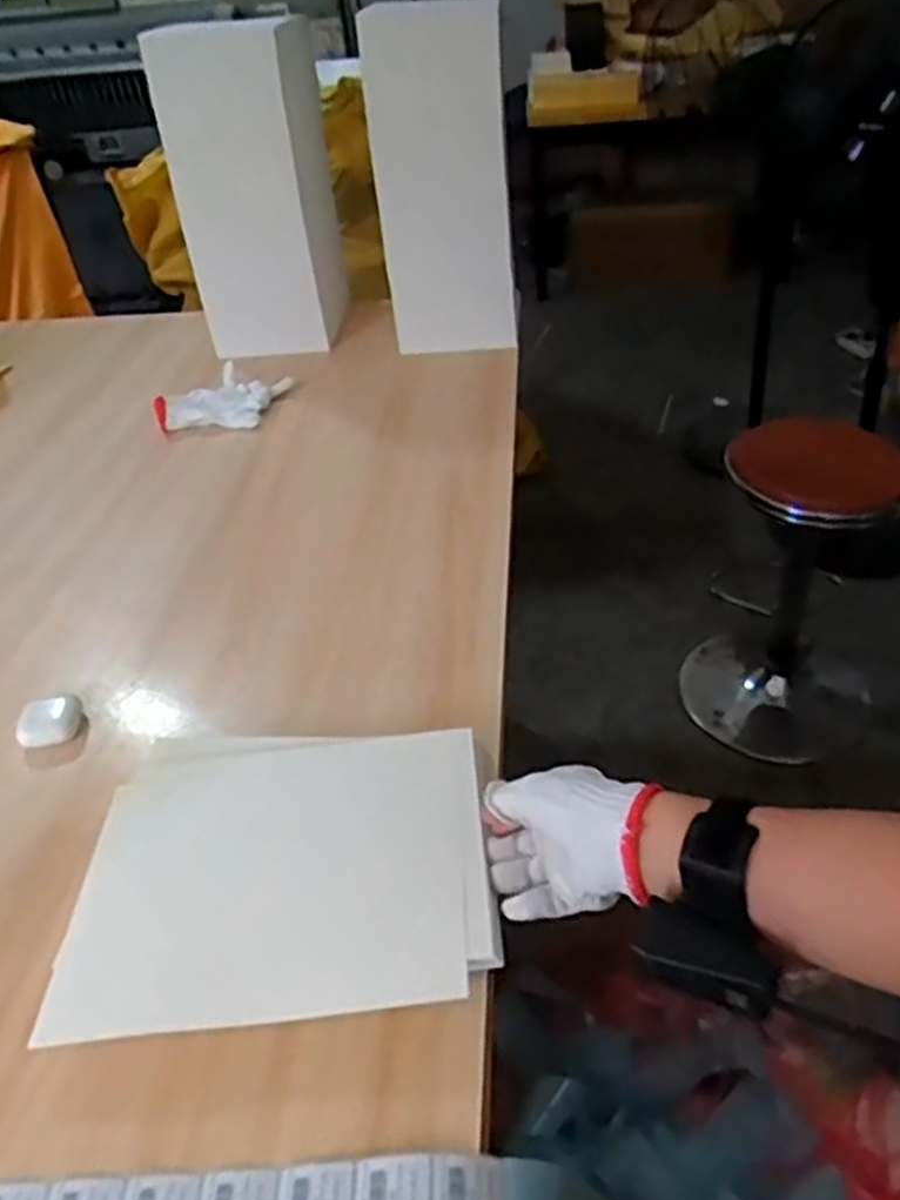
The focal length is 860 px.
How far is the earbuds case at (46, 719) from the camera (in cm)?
75.2
